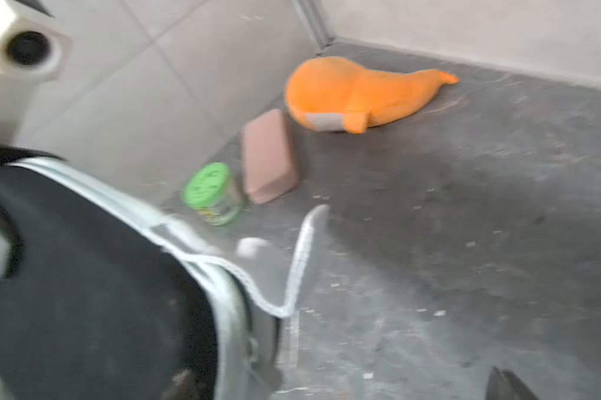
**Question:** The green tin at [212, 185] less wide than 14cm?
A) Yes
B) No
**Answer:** A) Yes

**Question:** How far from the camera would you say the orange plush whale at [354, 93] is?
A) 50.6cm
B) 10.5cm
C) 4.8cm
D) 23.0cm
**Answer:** A) 50.6cm

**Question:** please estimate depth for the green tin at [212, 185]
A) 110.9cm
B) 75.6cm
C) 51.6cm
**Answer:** C) 51.6cm

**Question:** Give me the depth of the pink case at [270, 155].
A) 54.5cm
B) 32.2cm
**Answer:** A) 54.5cm

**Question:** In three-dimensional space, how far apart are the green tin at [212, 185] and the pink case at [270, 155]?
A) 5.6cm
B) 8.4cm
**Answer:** B) 8.4cm

